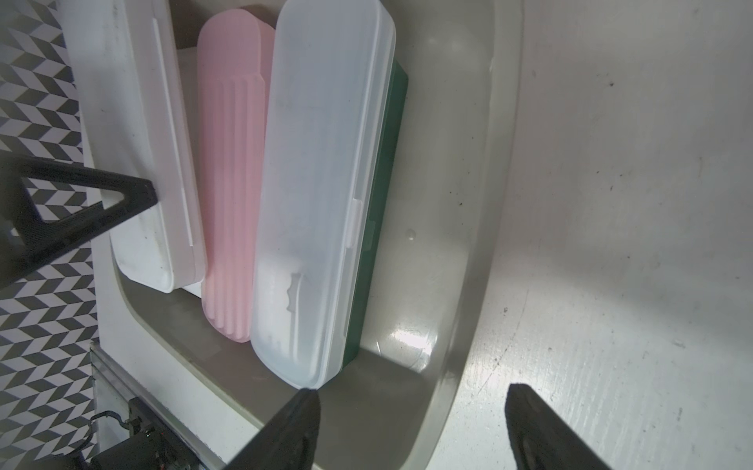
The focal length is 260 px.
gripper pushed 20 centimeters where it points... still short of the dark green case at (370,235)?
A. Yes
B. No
B
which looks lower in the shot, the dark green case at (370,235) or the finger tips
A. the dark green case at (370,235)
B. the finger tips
B
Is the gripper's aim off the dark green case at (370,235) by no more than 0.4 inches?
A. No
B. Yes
A
